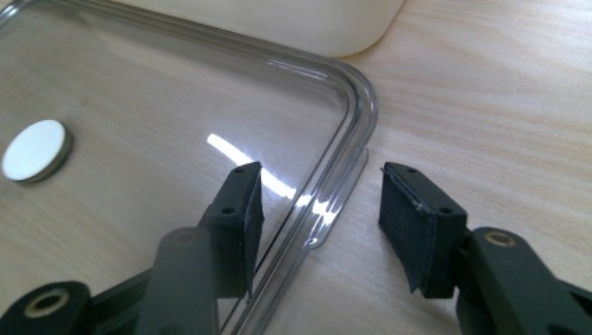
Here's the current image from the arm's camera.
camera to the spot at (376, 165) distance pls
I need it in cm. Around 11.9 centimeters.
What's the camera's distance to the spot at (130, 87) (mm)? Looks like 168 millimeters.
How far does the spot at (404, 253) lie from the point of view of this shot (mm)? The spot at (404, 253) sits about 81 millimeters away.
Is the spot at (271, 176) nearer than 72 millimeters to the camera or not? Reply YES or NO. NO
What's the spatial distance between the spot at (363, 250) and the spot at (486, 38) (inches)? Estimated: 4.4 inches.
